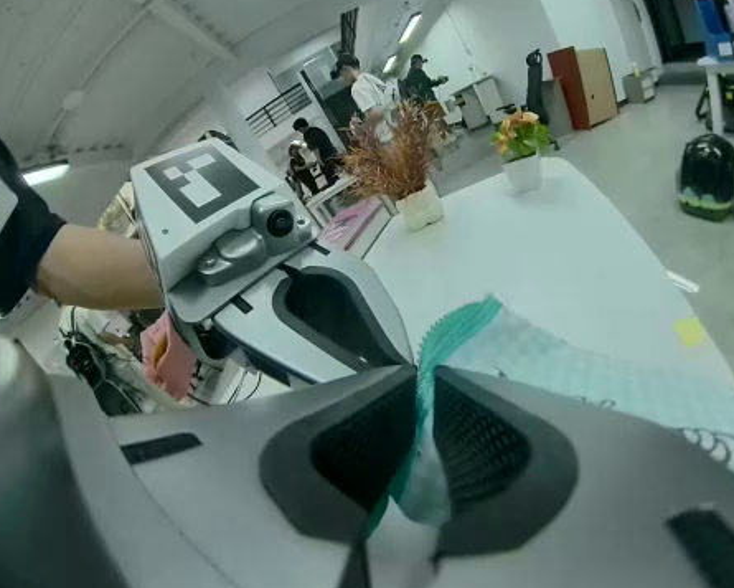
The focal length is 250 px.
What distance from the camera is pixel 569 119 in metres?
1.763

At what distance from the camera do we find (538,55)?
1.310 metres

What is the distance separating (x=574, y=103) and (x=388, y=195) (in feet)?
9.920

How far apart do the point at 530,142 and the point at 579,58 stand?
2891 millimetres

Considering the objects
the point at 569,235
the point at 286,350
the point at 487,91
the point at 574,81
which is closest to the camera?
the point at 286,350

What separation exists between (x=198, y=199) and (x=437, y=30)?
5.123 meters

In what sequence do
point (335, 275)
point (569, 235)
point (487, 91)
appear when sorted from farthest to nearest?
point (487, 91)
point (569, 235)
point (335, 275)

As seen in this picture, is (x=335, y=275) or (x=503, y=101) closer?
(x=335, y=275)

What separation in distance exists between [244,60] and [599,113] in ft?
13.740

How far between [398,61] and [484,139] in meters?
2.962

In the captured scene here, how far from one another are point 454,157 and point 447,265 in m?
3.667

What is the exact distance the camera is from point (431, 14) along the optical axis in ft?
8.101

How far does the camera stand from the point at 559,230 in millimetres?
262

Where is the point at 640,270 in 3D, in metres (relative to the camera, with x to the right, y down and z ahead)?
(0.264, -0.010, 0.153)

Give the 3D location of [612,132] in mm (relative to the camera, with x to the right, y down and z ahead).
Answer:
(2376, -1527, 1349)

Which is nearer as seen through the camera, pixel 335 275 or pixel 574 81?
pixel 335 275

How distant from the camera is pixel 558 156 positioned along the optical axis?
1679 millimetres

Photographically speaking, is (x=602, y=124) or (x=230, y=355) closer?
(x=230, y=355)

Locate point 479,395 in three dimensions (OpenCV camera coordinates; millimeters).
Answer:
(37, 37, 80)

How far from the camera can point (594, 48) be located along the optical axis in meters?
1.114

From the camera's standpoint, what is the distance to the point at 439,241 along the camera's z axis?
1.424 ft

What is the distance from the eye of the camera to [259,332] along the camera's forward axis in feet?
0.429

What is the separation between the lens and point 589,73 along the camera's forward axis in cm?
126.6
